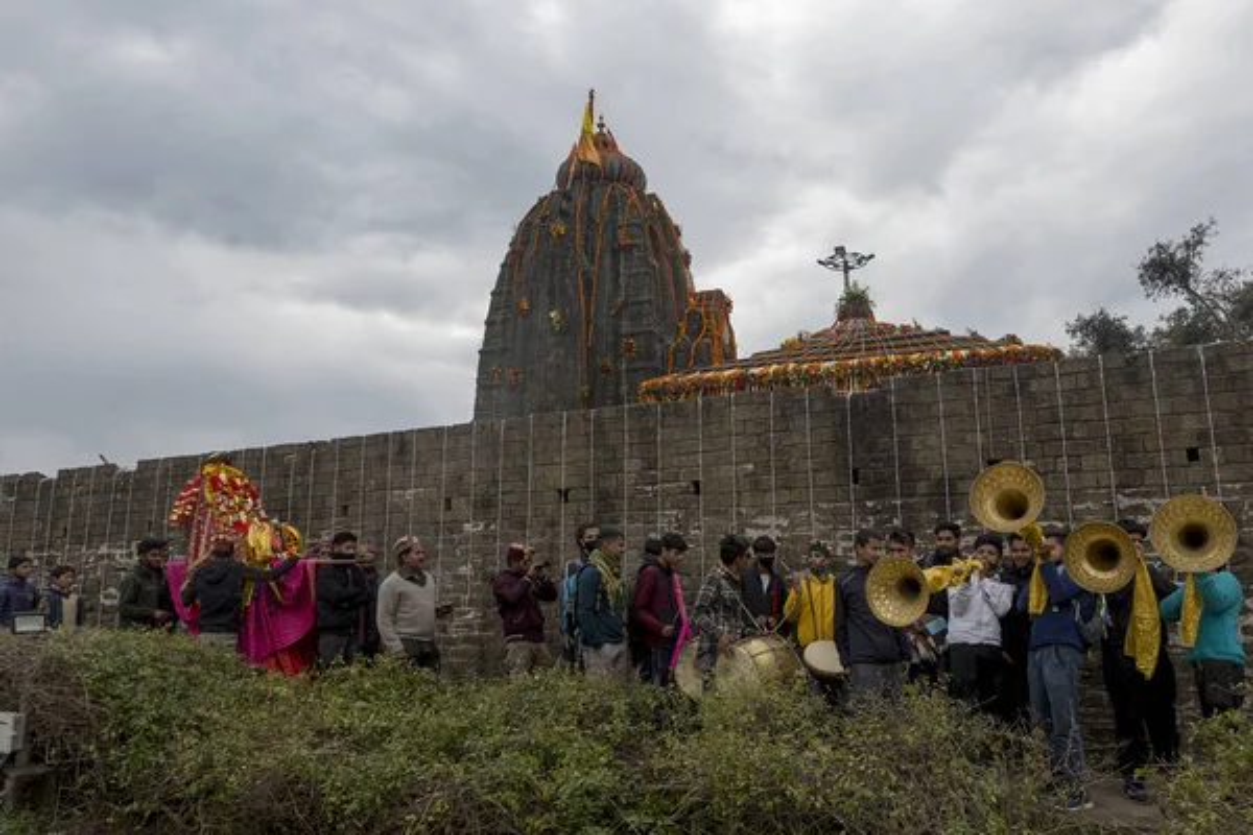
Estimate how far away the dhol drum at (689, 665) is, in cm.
620.7
